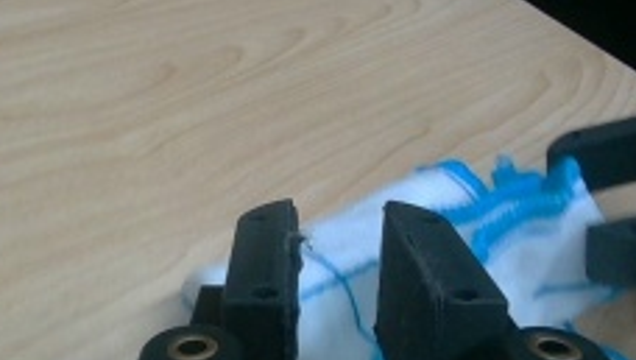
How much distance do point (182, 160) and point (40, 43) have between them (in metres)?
0.09

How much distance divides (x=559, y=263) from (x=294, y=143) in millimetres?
130

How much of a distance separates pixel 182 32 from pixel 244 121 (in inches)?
2.81

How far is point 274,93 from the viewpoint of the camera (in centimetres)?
29.5

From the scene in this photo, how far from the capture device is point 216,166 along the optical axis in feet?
0.80

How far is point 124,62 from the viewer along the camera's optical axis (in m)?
0.28

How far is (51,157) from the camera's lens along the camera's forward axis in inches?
8.70

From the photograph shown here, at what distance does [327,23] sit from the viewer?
36.3cm

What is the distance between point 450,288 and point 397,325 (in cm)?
1.4

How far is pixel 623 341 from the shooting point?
0.801ft

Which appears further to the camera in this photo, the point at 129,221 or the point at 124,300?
the point at 129,221

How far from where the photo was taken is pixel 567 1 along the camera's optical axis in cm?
58.2

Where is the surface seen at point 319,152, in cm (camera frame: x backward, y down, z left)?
(-27.3, -1.2, 0.0)

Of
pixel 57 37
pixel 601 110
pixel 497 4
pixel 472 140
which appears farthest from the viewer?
pixel 497 4

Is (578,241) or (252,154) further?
(252,154)

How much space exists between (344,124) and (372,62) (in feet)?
0.22

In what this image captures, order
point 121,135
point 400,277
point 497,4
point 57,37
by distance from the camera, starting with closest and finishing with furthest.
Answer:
point 400,277 < point 121,135 < point 57,37 < point 497,4

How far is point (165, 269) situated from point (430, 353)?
14.2 centimetres

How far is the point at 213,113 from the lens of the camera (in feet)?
0.89

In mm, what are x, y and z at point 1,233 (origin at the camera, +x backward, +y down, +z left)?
(-190, 17, 104)

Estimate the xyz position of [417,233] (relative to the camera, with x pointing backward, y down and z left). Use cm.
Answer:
(-9.0, 0.8, -1.4)

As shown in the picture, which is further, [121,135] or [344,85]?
[344,85]

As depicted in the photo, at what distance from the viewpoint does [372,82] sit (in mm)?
330
